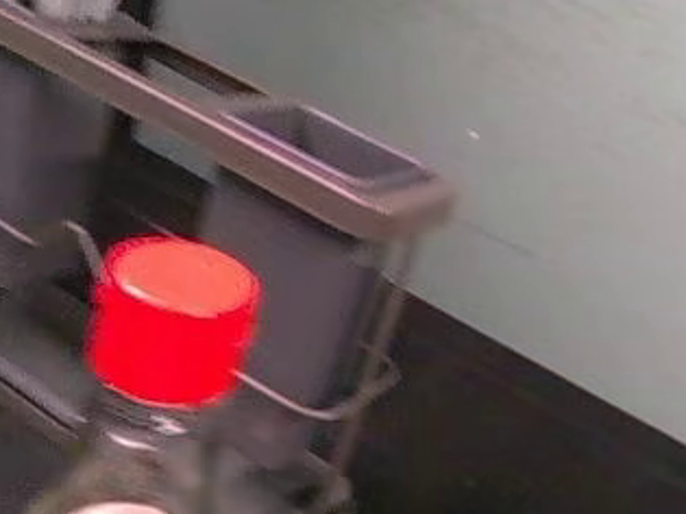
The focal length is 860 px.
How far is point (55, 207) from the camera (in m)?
0.368
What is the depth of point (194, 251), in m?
0.174
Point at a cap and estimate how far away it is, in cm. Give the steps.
Position in the image: (175, 301)
Edge pixels: (156, 404), (186, 241)
Apparent span = √((186 - 156)² + (404 - 241)²) = 166 px
Real span ≈ 3.3 cm
Depth = focal length · real span / apparent span = 860 · 3.3 / 166 = 17.1 cm
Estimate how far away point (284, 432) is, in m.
0.314
